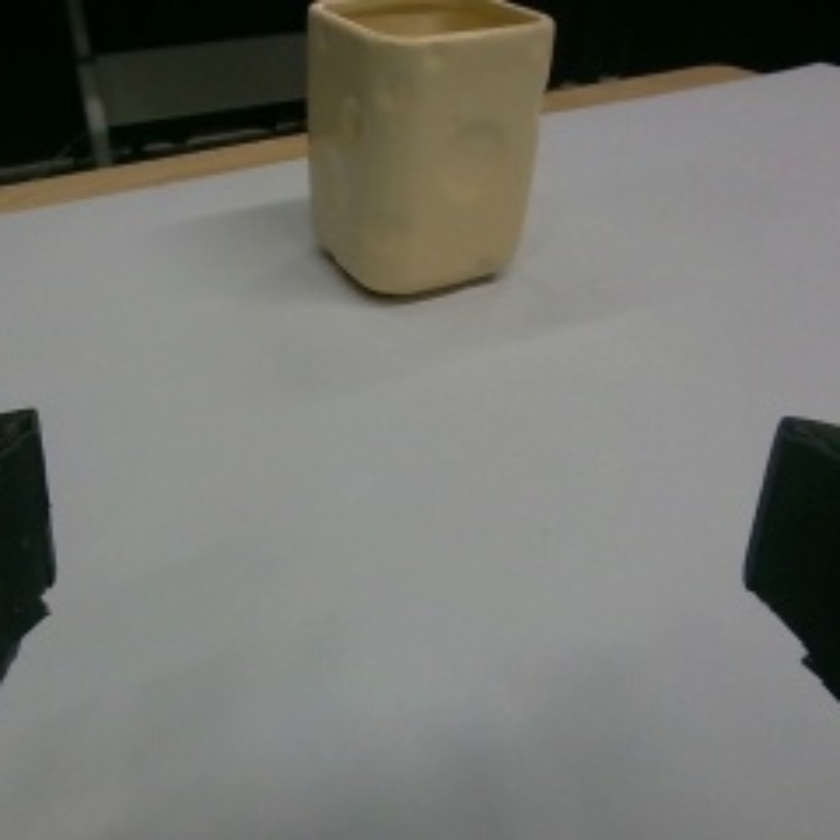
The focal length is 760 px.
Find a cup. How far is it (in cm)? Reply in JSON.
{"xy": [432, 141], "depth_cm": 29.8}
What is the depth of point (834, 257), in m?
0.380
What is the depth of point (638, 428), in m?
0.276
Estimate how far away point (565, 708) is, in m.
0.191
